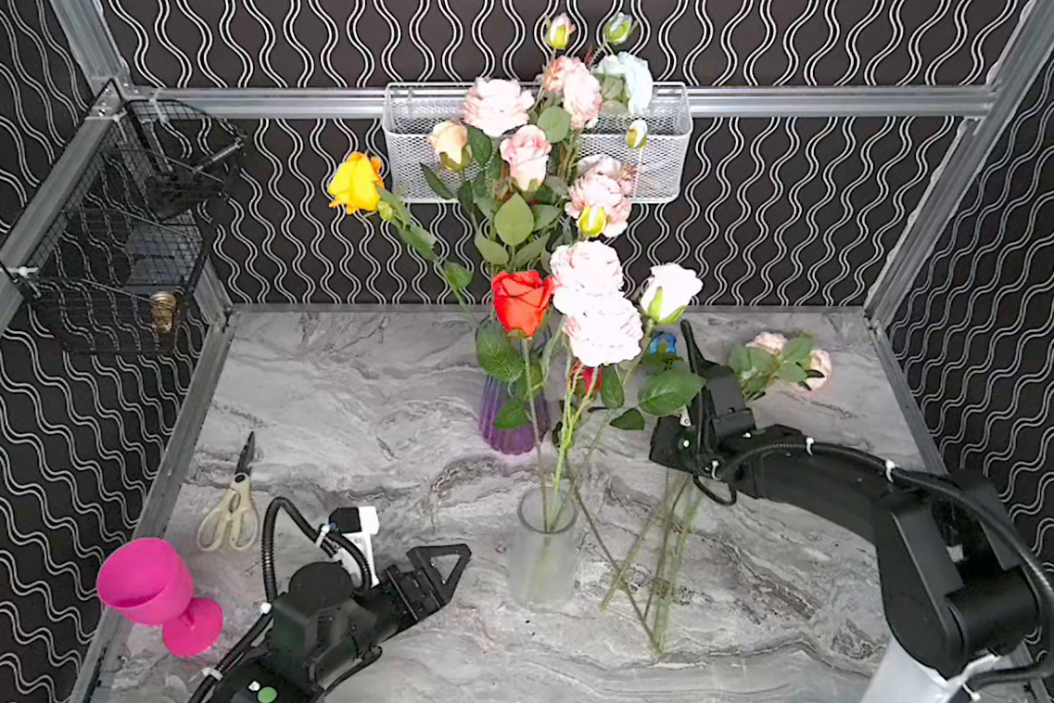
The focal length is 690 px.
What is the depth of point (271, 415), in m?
1.088
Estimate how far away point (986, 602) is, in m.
0.491
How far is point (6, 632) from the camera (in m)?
0.758
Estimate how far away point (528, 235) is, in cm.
79.6
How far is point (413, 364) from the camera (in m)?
1.146
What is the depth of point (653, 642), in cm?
86.1
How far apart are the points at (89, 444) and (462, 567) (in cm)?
53.5
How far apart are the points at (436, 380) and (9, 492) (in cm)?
57.6
